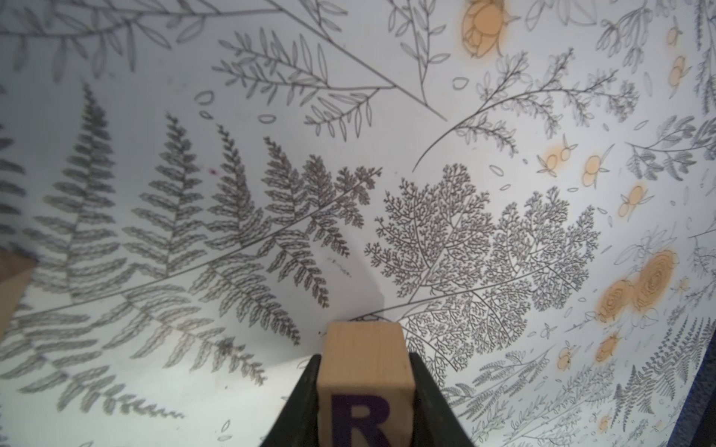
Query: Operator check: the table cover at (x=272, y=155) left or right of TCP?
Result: Left.
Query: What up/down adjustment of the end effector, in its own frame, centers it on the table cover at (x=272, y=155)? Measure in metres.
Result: 0.069 metres up.
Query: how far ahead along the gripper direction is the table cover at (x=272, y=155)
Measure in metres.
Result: 0.019 metres.
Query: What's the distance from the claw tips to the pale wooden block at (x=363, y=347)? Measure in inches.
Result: 0.5 inches.
